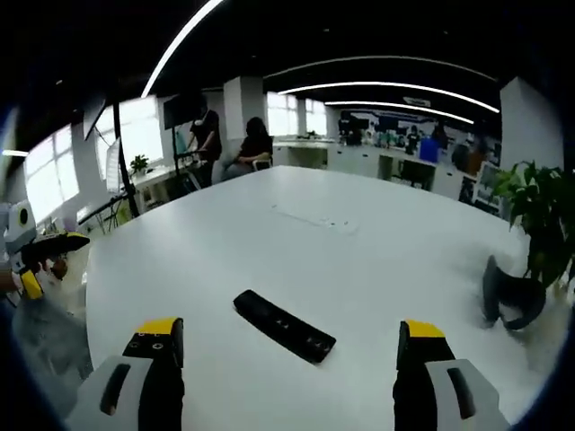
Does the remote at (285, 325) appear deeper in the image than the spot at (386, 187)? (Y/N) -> N
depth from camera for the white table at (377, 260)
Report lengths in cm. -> 33.2 centimeters.
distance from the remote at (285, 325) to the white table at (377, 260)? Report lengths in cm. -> I'd say 21.8 centimeters.
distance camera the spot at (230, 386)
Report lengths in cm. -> About 15.1 centimeters from the camera.
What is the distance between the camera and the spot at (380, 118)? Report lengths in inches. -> That's 151.4 inches.
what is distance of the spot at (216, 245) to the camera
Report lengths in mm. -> Somewhere near 405 millimeters.
